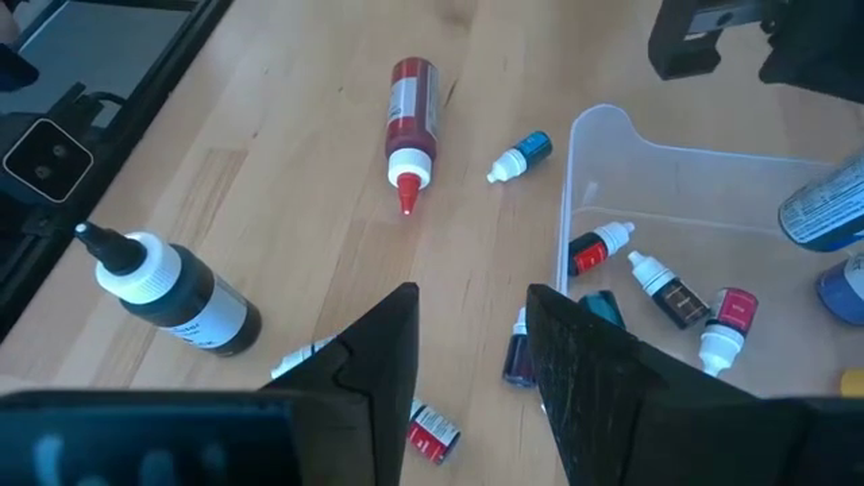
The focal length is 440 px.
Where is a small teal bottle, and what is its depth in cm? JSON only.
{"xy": [532, 149], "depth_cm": 28.9}
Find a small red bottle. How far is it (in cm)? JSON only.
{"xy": [412, 122], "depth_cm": 28.4}
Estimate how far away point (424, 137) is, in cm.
28.3
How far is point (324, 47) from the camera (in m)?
0.378
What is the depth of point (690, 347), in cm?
23.8
